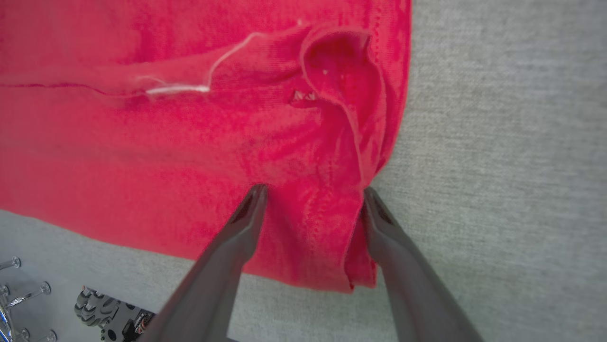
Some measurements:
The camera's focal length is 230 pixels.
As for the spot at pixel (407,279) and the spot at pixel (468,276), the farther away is the spot at pixel (468,276).
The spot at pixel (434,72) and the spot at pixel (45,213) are 0.24m apart.
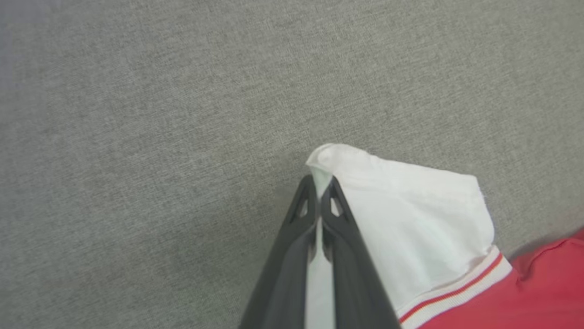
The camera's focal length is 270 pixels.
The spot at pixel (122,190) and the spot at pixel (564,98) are 0.29m apart.
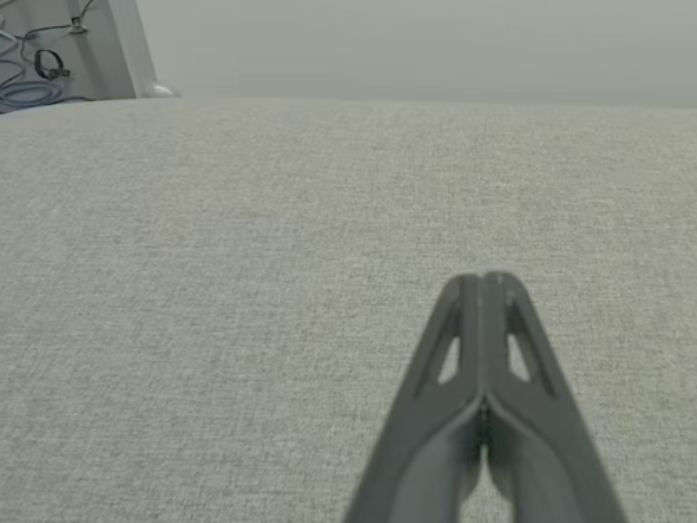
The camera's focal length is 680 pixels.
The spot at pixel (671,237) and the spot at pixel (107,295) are 0.25m apart.
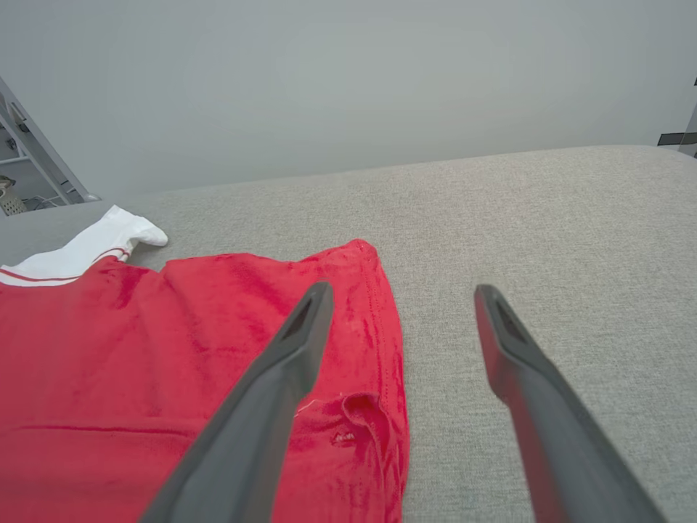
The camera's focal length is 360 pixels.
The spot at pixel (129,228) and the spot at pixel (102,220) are 0.07m apart.
